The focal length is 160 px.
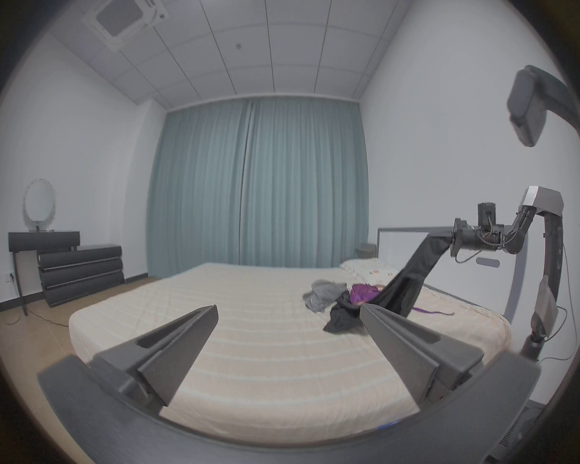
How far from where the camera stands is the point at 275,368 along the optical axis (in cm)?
36.9

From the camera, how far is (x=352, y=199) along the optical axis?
197.0cm

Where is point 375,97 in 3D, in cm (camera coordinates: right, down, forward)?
(110.5, -173.7, 146.9)

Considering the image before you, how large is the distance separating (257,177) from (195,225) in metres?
1.063

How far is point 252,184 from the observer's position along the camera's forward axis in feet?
6.404

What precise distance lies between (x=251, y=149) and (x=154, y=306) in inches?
80.11

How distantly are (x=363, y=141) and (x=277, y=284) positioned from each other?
2236 millimetres

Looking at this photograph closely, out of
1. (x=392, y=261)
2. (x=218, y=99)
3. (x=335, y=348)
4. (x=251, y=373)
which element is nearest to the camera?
(x=251, y=373)

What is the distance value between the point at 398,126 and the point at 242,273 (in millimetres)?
2082

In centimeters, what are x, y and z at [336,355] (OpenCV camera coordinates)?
(15.4, 40.4, 41.9)

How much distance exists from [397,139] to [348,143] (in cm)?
82.7

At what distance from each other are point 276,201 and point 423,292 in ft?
5.779

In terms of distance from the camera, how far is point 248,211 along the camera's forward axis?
6.410 feet

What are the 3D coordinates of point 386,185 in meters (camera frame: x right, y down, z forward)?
(1.077, -0.523, 1.537)

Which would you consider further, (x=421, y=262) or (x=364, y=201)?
(x=364, y=201)

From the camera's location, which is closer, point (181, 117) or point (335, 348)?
point (335, 348)

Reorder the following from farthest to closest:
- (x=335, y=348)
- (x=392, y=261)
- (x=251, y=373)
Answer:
1. (x=392, y=261)
2. (x=335, y=348)
3. (x=251, y=373)

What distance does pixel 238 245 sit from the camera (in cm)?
195.3

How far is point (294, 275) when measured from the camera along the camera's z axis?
139.8 cm

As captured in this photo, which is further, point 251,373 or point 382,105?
point 382,105

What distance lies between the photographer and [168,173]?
195.0cm

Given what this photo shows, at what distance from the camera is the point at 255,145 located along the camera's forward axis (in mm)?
1949

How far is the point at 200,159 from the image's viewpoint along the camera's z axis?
1947 millimetres
